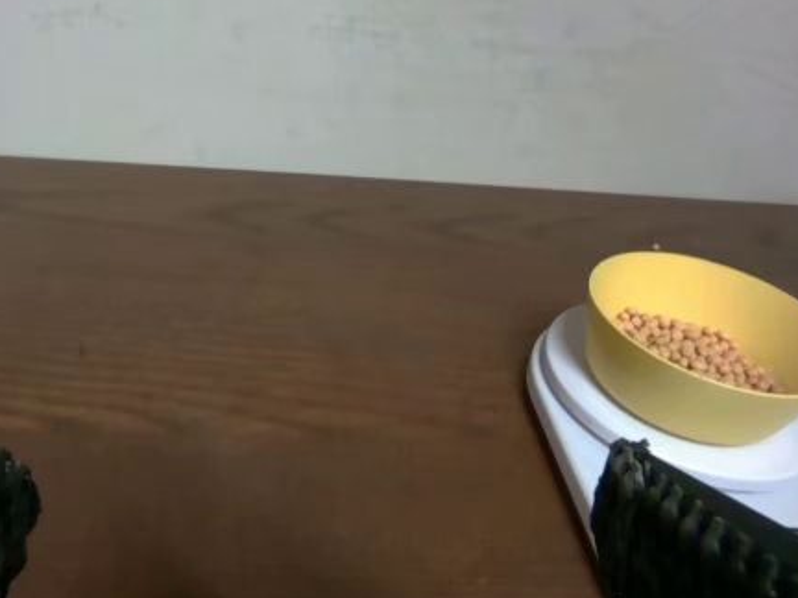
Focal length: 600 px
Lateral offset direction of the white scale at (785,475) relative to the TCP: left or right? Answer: right
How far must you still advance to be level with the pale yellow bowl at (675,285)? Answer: 241 millimetres
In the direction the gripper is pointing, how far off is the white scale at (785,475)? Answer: 135 millimetres
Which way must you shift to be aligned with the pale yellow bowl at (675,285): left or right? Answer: right
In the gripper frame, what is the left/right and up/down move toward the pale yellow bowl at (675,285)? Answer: right 208 millimetres, down 88 millimetres
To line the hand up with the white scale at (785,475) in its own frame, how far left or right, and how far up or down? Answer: right 216 millimetres, down 132 millimetres
